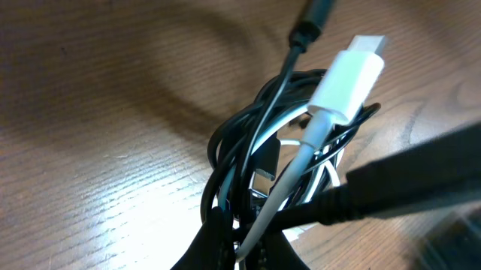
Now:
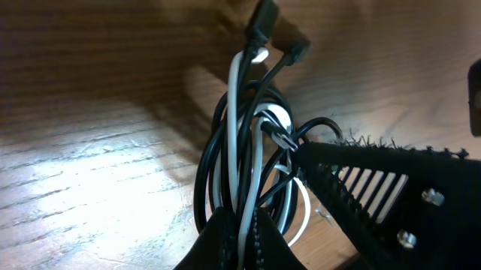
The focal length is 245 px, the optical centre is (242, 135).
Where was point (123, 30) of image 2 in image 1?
[177, 109]
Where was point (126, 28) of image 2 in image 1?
[179, 108]
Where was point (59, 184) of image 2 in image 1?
[156, 216]
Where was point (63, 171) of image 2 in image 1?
[157, 206]
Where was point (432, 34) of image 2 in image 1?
[418, 36]
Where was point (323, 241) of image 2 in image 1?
[378, 243]
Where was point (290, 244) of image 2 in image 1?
[343, 249]
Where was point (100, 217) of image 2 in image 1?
[183, 237]
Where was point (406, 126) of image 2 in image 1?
[426, 118]
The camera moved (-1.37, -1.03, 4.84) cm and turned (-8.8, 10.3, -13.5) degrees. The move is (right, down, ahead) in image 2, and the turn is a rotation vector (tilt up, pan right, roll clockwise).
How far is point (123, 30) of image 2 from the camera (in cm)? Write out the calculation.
Match in image 1: (177, 109)
Lens distortion: small
With the camera's turn undone = (177, 109) rotated by (8.8, -10.3, 13.5) degrees = (138, 45)
Parallax in x = 138 - 123 = 15 px
Pixels from centre = 138 - 242 = -104 px
Depth = (focal length × move right - pixels from centre × move ahead) / parallax = (245 × (-1.37) - (-104) × 4.84) / 15 = (-335.65 - (-503.36)) / 15 = 167.71 / 15 = 11.2 cm
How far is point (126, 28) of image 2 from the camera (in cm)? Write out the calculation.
Match in image 1: (179, 108)
Lens distortion: small
With the camera's turn undone = (179, 108) rotated by (8.8, -10.3, 13.5) degrees = (140, 45)
Parallax in y = 45 - 28 = 17 px
Pixels from centre = 45 - 135 = -90 px
Depth = (focal length × move down - pixels from centre × move ahead) / parallax = (245 × (-1.03) - (-90) × 4.84) / 17 = (-252.35 - (-435.6)) / 17 = 183.25 / 17 = 10.8 cm
